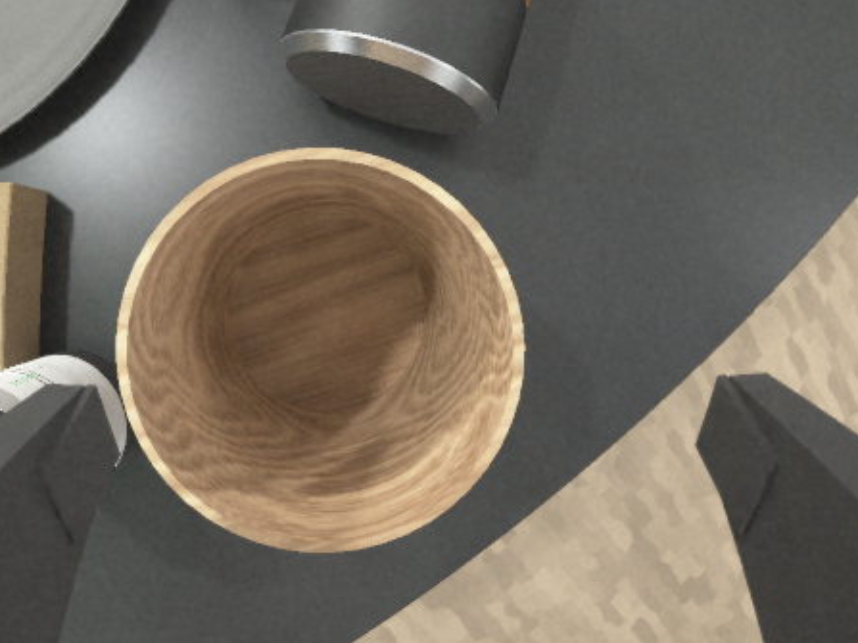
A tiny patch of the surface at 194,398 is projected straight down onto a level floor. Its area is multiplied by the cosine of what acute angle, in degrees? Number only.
90
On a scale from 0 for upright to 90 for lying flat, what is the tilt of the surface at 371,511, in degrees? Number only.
0
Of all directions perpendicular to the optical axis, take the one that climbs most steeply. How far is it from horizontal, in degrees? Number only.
10
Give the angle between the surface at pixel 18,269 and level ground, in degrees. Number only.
90
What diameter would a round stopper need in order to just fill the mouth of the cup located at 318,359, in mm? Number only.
74
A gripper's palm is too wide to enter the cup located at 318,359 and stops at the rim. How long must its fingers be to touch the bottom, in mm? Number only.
112
